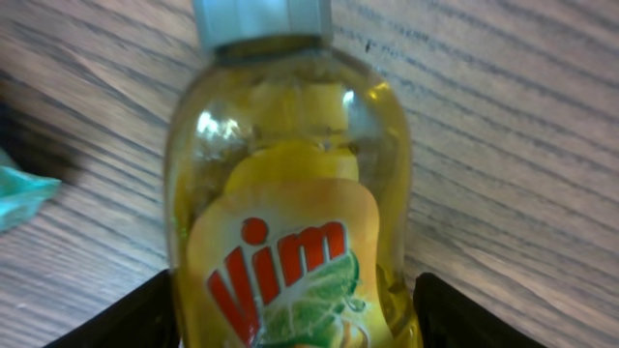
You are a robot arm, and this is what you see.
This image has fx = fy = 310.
Someone behind the camera is looking at the bottle near [288, 150]. Which way should they turn their head to see the teal packet near [26, 188], left or right?
Left
If the robot finishes with the bottle near [288, 150] and moves on to the teal packet near [26, 188], is its sideways motion in the image to the right or left?
Left
